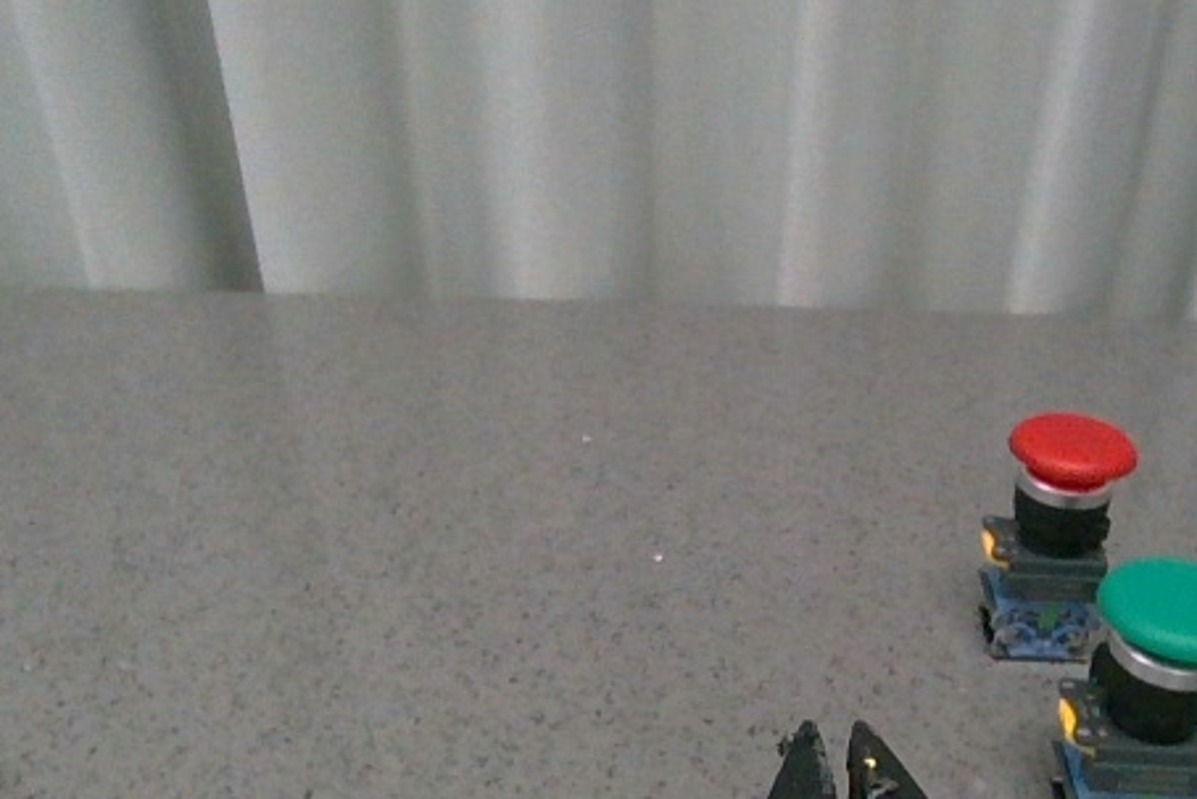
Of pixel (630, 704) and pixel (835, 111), pixel (630, 704) is lower.
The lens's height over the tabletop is 20.9 cm.
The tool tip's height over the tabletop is 14.0 cm.
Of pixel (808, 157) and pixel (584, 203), pixel (808, 157) is higher.
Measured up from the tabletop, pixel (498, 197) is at 5.7 cm.
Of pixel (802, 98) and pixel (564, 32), pixel (802, 98) is lower.
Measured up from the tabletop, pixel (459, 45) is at 13.9 cm.
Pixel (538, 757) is 0.0 cm above the tabletop.
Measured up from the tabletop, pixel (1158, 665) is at 6.4 cm.
